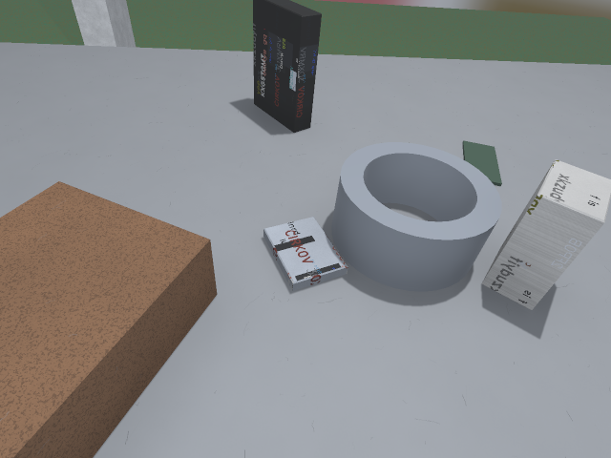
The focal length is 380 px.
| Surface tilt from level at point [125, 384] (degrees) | 90 |
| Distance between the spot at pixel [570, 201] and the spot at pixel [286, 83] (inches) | 10.2 |
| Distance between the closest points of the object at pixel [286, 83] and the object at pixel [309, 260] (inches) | 5.3 |
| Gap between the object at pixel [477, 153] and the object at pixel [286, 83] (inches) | 6.2 |
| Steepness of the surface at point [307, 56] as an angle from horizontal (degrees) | 90 |
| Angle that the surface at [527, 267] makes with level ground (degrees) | 90 |
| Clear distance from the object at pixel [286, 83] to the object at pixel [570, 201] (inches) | 8.5 |
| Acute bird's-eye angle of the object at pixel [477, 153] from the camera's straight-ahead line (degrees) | 10 |
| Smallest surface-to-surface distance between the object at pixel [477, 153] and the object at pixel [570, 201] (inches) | 3.3 |
